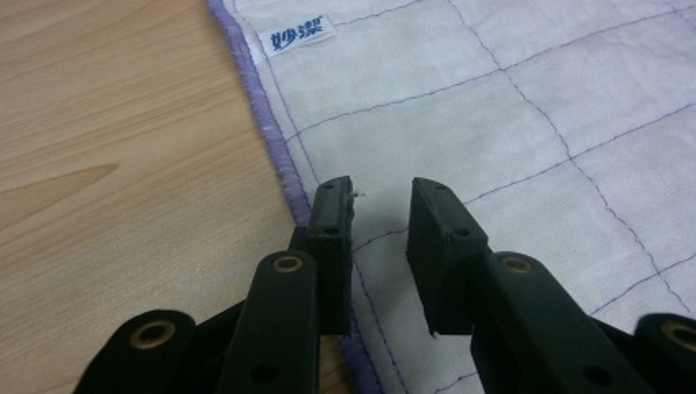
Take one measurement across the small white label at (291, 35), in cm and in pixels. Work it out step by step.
Real size: about 3.1 cm
Endpoints: (263, 45), (330, 23)
Apparent size = sqrt((330 - 263)^2 + (45 - 23)^2) = 71 px
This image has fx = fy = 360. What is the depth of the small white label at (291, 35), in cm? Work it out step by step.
Depth = focal length * real size / apparent size = 360 * 3.1 / 71 = 15.7 cm
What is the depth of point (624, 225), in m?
0.120
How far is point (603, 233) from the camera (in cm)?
11.9
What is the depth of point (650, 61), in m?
0.154
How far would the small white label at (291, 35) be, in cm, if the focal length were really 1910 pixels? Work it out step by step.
Depth = focal length * real size / apparent size = 1910 * 3.1 / 71 = 83.4 cm
